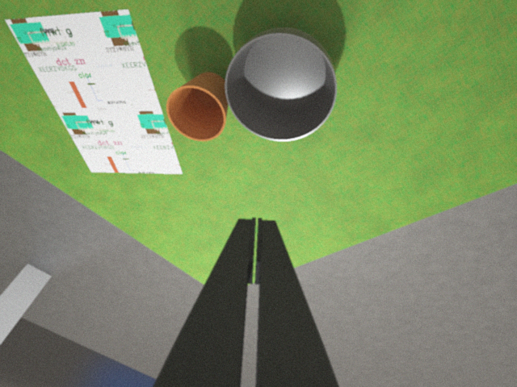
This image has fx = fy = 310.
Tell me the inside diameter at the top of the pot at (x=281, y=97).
Roughly 5.7 in.
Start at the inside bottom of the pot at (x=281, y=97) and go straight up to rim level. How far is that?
Roughly 2.5 in.
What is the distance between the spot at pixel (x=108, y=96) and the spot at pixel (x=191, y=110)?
Roughly 6.5 in.
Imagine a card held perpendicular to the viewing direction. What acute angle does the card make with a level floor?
Roughly 43 deg.
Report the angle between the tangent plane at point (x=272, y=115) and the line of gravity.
Roughly 22 deg.
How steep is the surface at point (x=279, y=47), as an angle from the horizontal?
Roughly 0 deg.
